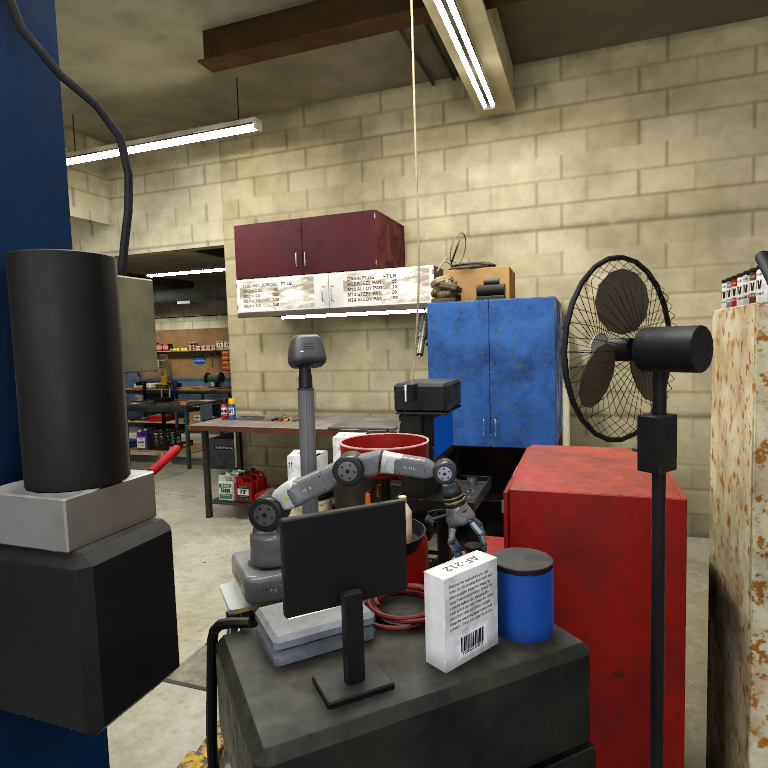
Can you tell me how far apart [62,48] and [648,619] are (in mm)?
5316

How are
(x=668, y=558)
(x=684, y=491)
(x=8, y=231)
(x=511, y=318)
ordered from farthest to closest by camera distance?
(x=684, y=491) → (x=511, y=318) → (x=668, y=558) → (x=8, y=231)

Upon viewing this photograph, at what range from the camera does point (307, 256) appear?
4.743m

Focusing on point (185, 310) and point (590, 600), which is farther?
point (185, 310)

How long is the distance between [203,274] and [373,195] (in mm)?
5887

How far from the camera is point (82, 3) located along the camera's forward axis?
3743mm

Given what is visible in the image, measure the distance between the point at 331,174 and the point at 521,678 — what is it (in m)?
5.081

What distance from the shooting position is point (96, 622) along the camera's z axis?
90.0cm

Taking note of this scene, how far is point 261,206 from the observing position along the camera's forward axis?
5.714 metres

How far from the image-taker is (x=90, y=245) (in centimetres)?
652.2

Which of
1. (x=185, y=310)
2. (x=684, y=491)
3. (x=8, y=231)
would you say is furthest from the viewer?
(x=185, y=310)

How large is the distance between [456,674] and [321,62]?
15.794 feet

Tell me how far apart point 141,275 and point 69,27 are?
20.693 feet

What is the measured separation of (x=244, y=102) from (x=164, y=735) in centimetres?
514.3

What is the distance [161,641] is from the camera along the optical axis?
40.81 inches

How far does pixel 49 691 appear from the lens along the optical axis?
3.027 feet

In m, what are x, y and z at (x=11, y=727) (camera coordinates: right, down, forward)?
(-0.676, 0.623, 1.014)

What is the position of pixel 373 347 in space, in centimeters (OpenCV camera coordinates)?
(-10.2, -35.4, 542.4)

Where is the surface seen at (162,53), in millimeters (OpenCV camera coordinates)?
(-1748, -2608, 4410)

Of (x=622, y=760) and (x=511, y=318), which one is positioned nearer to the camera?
(x=622, y=760)

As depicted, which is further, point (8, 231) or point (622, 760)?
point (622, 760)

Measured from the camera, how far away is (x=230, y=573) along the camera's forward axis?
4149mm

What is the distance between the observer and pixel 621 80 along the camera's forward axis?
4506 mm
